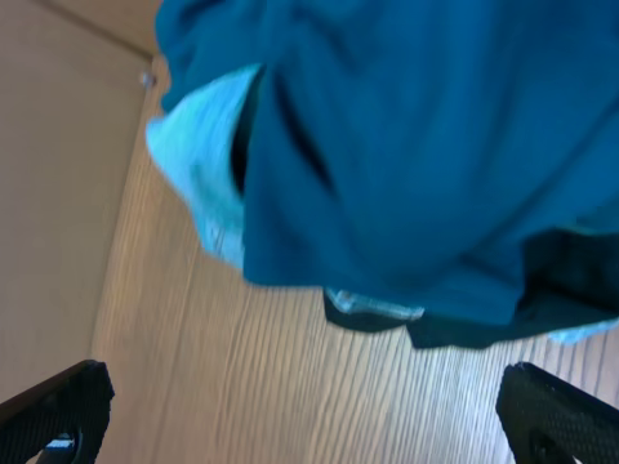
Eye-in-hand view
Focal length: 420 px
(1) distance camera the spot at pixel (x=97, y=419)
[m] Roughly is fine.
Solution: ~0.09 metres
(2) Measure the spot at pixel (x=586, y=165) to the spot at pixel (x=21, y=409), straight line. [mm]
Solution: ~191 millimetres
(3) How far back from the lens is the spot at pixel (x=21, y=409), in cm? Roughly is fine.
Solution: ~7 centimetres
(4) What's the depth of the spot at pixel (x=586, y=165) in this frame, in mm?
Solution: ~164 millimetres
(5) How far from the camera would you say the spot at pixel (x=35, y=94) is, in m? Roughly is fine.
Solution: ~0.51 metres
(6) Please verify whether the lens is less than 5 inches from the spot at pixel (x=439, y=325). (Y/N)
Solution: N
